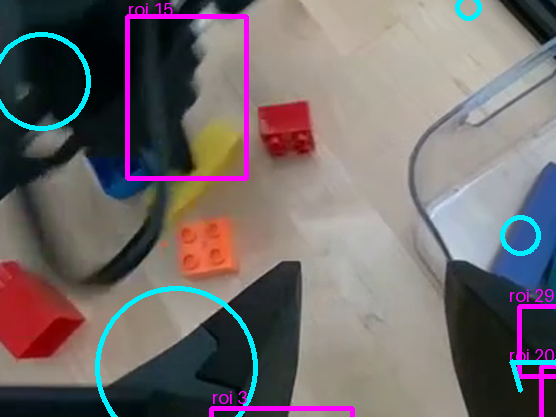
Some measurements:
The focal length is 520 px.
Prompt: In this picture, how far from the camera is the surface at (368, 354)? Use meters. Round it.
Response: The camera sees the surface at (368, 354) at a depth of 0.30 m.

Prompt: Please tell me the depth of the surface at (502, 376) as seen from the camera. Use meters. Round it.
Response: The camera is separated from the surface at (502, 376) by 0.08 m.

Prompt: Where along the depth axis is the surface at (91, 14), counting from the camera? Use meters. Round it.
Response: As far as I can tell, the surface at (91, 14) is 0.22 m from the camera.

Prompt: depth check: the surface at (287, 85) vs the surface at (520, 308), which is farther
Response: Comparing the surface at (520, 308) and the surface at (287, 85), the more distant object is the surface at (287, 85).

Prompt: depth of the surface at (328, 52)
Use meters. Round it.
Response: In camera coordinates, the surface at (328, 52) has a depth of 0.35 m.

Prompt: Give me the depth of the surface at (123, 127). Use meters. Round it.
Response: The depth at the surface at (123, 127) is 0.22 m.

